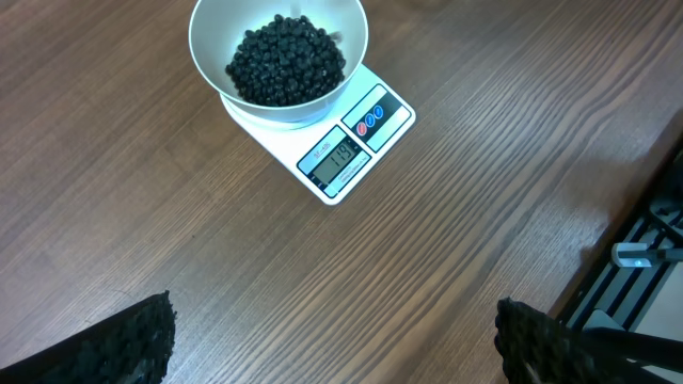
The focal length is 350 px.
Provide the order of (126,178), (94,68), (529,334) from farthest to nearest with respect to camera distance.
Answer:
(94,68), (126,178), (529,334)

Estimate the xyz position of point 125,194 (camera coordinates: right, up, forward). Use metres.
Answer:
(-0.240, -0.002, 0.380)

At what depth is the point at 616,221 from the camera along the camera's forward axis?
40.2cm

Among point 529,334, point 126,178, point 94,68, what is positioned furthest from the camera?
point 94,68

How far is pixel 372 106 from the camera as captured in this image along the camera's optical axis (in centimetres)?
39.6

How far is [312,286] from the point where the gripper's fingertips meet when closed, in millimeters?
282

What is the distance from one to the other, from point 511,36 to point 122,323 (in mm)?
520

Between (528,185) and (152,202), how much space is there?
43.1 centimetres

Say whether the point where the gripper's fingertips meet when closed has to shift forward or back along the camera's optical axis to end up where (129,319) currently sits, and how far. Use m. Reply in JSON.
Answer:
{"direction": "back", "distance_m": 0.018}

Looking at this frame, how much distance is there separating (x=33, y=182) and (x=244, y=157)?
232 millimetres

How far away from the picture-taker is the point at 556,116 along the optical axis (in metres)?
0.429

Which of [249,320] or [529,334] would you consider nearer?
[529,334]

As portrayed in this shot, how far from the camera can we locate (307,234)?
0.380 meters

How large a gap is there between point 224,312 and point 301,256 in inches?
3.80

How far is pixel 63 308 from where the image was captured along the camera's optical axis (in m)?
0.350

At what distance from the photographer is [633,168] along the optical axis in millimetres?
418

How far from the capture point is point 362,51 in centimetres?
32.1

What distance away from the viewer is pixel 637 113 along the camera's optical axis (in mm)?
436

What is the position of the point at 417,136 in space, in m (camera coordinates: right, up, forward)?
(0.089, 0.068, 0.413)

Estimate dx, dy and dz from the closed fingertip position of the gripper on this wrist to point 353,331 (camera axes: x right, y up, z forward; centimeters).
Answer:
(1.2, -11.0, 26.4)

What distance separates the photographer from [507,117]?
425mm

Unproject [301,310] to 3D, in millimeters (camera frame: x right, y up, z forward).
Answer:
(-43, -123, 361)

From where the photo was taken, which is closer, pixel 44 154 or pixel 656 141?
pixel 44 154

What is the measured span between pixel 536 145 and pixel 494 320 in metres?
0.213

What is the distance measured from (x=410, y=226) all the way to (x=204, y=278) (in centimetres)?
22.9

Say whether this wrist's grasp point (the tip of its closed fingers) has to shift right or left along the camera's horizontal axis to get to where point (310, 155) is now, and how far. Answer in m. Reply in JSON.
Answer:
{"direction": "left", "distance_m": 0.035}
